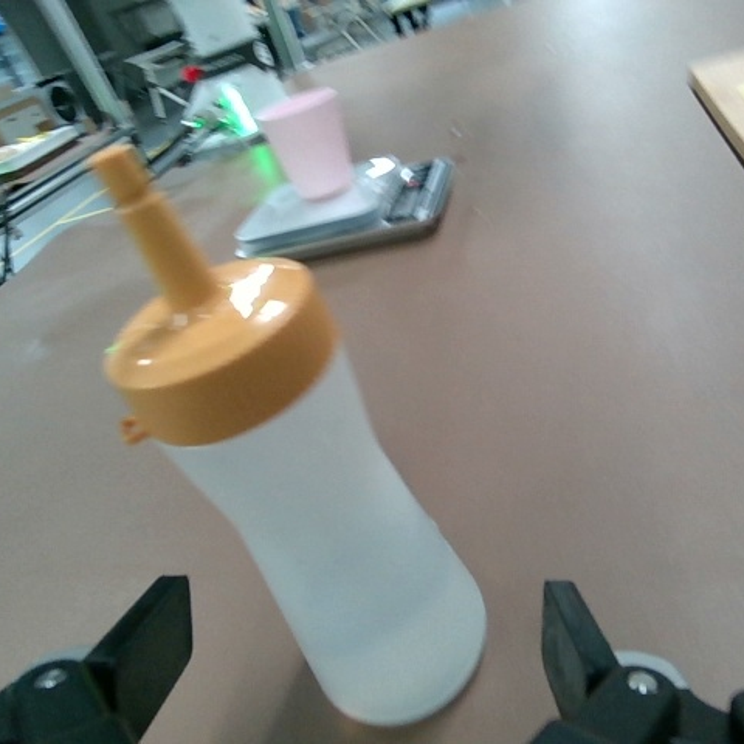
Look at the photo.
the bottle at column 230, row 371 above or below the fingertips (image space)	above
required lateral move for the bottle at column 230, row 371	left
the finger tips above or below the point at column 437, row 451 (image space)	below
